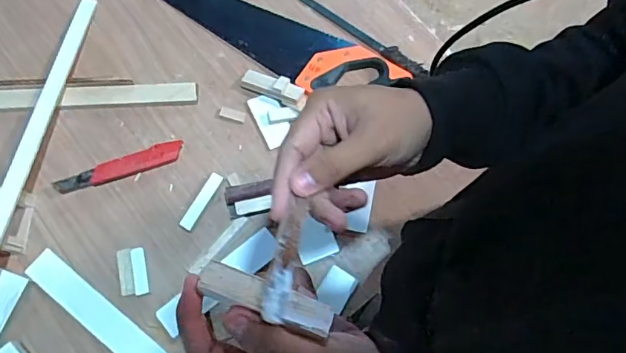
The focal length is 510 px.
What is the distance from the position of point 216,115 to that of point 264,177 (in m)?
0.122

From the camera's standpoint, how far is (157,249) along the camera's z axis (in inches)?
28.53

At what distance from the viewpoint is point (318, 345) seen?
0.898ft

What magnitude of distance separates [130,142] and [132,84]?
0.088 metres

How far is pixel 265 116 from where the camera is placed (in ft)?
2.517

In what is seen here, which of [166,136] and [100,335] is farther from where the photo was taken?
[166,136]

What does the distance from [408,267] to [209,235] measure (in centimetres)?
32.3

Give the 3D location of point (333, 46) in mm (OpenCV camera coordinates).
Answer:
(32, -204, 791)

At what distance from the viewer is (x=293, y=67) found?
783 mm

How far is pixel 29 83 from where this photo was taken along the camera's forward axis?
76.8 cm

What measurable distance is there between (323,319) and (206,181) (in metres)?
0.487

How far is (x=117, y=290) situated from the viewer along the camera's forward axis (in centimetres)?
70.2

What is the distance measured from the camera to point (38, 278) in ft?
2.286

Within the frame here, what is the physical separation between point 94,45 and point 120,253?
0.345m

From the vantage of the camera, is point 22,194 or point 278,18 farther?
point 278,18

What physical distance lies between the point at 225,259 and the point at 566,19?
157.1 centimetres

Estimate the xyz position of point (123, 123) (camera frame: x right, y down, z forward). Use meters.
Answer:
(-0.287, -0.080, 0.772)

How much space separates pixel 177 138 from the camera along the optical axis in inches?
30.00

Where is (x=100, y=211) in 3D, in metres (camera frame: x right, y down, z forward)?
(-0.305, 0.050, 0.731)

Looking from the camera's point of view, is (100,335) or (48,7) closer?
(100,335)

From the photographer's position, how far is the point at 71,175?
0.755 meters
